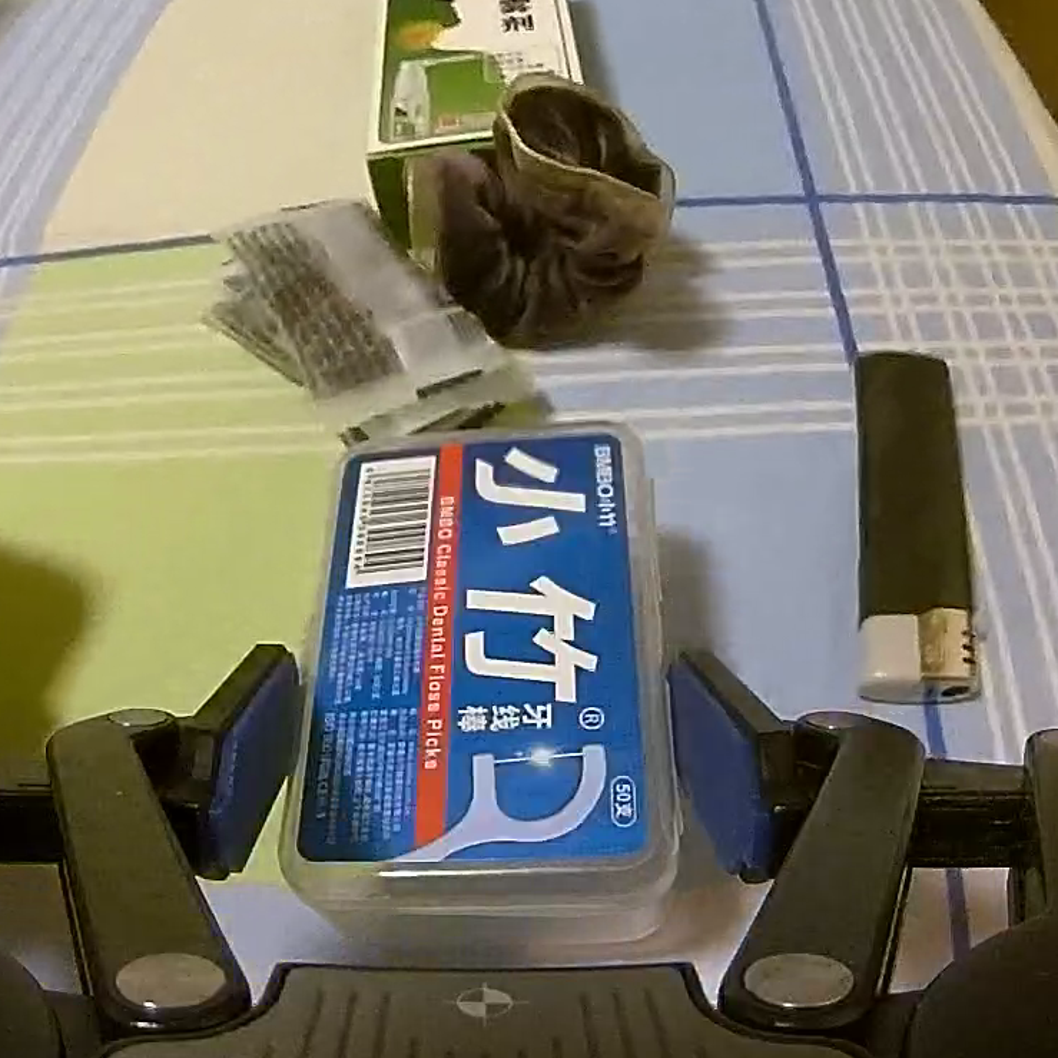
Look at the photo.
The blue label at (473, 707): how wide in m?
~0.040 meters
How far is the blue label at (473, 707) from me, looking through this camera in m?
~0.126 meters
